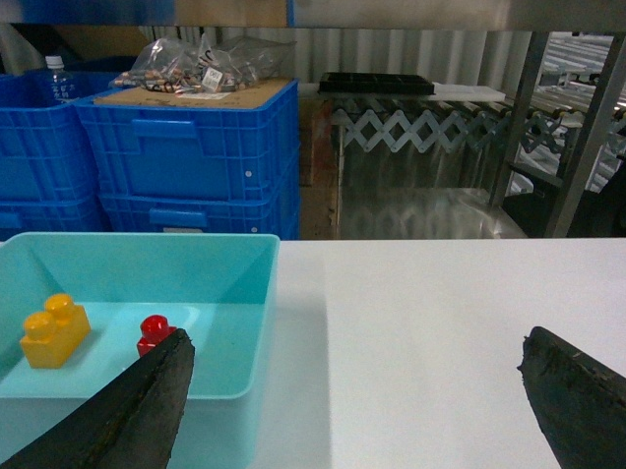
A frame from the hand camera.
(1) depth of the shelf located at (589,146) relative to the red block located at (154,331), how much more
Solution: Approximately 56.6 cm.
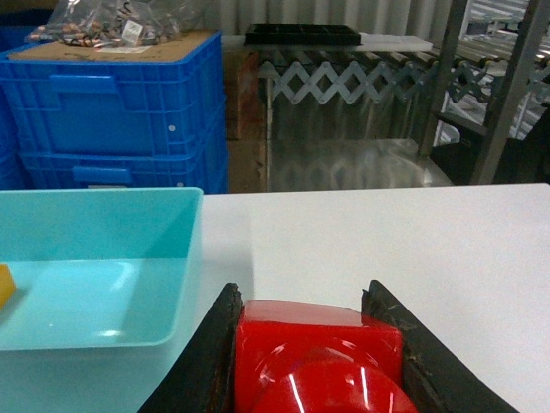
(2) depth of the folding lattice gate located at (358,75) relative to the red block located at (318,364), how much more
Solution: Approximately 149.3 cm.
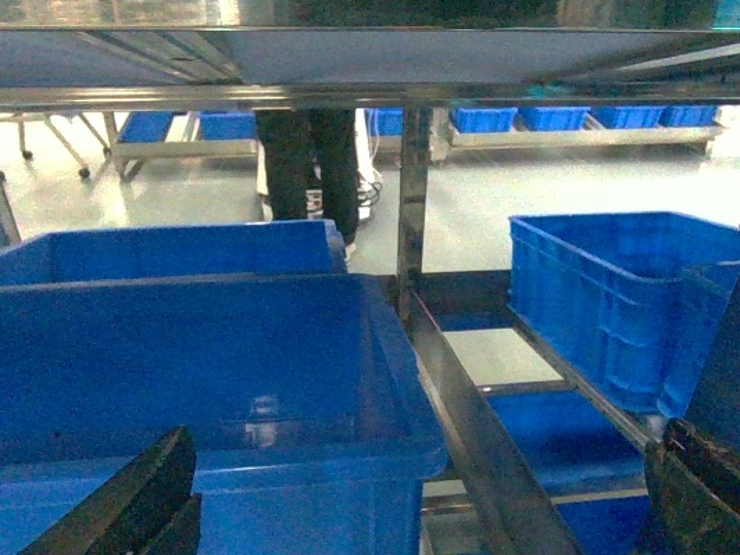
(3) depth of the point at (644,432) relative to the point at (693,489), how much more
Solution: Approximately 51.5 cm.
